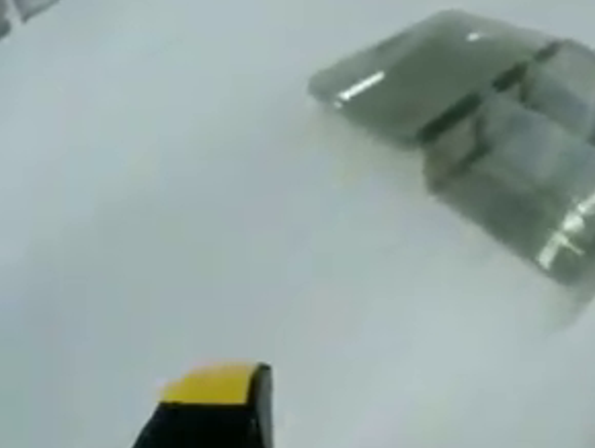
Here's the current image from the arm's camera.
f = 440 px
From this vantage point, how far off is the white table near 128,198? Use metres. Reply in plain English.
Around 0.33 m.
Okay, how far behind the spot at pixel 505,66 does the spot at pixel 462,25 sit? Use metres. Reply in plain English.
About 0.05 m.
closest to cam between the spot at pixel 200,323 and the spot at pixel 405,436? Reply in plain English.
The closer one is the spot at pixel 405,436.
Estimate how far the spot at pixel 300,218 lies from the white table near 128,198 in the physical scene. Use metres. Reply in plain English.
Straight line: 0.15 m.
